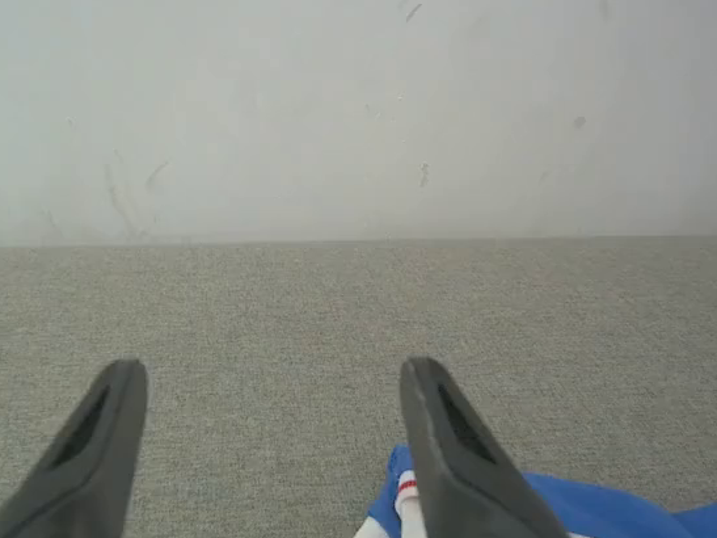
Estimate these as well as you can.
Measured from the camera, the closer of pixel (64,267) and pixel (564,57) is pixel (64,267).
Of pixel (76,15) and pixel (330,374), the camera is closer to pixel (330,374).
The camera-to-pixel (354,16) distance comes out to 19.4 inches.
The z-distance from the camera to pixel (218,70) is 19.7 inches.
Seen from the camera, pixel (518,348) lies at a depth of 13.1 inches.
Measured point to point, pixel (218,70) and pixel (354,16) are 4.4 inches apart.
